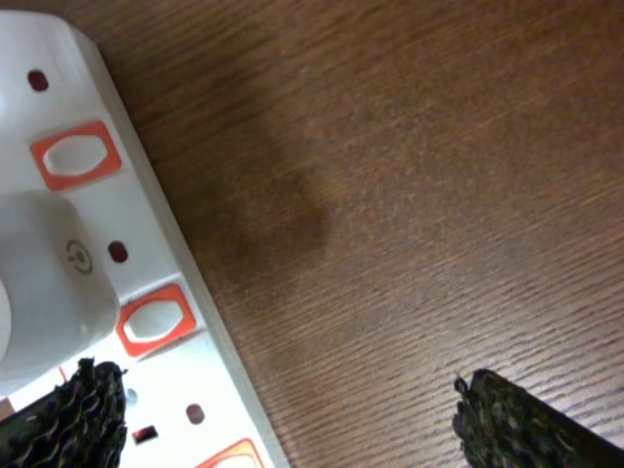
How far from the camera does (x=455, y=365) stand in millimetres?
155

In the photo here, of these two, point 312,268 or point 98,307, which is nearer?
point 98,307

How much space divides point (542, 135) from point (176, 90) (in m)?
0.13

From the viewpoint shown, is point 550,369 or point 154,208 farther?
point 550,369

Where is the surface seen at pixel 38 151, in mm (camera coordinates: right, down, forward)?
(-81, -24, 121)

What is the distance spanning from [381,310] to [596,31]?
0.12 metres

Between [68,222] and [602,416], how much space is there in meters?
0.19

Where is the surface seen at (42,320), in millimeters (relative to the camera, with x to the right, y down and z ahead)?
(-62, 20, 94)

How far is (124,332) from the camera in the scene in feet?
0.41

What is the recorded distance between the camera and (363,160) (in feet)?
0.49

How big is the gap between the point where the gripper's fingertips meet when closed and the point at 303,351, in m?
0.06

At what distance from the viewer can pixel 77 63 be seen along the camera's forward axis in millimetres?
124

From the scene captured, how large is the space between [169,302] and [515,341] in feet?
0.40

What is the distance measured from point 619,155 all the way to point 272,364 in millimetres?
144

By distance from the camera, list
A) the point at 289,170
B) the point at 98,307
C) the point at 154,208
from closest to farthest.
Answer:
the point at 98,307, the point at 154,208, the point at 289,170

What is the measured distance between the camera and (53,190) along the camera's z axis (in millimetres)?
121

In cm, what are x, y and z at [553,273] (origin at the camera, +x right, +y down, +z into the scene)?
(8.6, 1.4, 15.3)

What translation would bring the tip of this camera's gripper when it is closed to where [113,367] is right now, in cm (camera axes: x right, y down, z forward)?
(-4.0, -0.5, -0.4)

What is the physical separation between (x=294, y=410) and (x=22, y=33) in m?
0.15

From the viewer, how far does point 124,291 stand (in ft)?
0.41

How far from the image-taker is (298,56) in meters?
0.15

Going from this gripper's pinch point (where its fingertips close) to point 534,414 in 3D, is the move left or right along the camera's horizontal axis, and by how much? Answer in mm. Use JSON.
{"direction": "right", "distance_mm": 40}

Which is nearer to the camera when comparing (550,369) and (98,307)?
(98,307)

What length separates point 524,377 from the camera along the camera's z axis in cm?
15.5

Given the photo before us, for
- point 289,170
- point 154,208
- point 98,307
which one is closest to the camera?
point 98,307

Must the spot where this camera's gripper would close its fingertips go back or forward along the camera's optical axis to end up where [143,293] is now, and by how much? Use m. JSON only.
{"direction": "forward", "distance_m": 0.030}

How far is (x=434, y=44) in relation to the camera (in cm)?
14.7
